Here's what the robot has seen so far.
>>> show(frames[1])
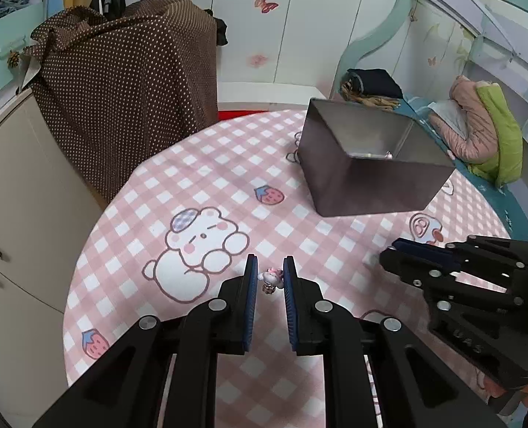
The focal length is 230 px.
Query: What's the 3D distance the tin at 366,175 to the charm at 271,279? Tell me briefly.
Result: Close to 10.2cm.
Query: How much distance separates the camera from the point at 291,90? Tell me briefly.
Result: Around 111.7cm.
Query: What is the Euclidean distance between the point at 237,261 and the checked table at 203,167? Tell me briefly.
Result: Looks like 10.6cm.
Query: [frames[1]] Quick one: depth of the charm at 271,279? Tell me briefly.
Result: Depth: 12.5cm.
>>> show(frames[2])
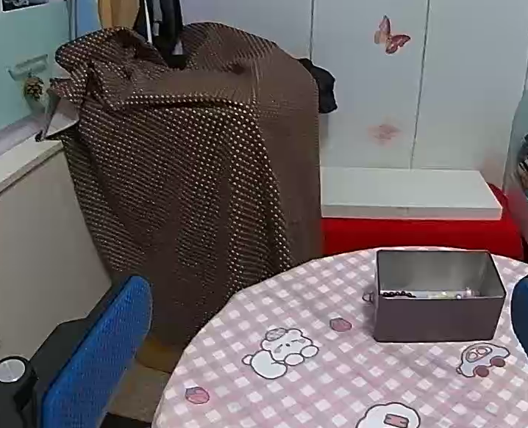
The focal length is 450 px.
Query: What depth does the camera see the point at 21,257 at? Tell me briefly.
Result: That's 81.9cm.
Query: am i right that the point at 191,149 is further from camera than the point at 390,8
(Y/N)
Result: N.
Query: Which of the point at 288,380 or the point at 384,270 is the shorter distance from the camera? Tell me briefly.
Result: Closer: the point at 288,380
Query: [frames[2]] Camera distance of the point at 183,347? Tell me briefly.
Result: The depth is 120.9cm.
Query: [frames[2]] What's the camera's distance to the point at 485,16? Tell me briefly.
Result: I'd estimate 130.4cm.
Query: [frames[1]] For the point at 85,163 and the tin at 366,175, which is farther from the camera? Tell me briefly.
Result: Looks like the point at 85,163.
